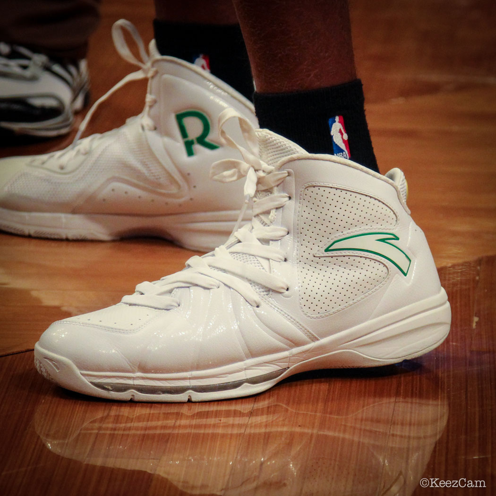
1. distance from camera to the shoelace at column 239, row 239? No need to be exact.
~28 in.
2. how far away is the black crew sock at column 320, row 121 from the camera in this shot
No need to be exact.
~27 in.
3. Grasp planning: width of the perforated side panel at column 337, row 269? No need to be exact.
~3 in.
4. Range to the rubber outsole at column 260, row 370? No need to be exact.
~27 in.
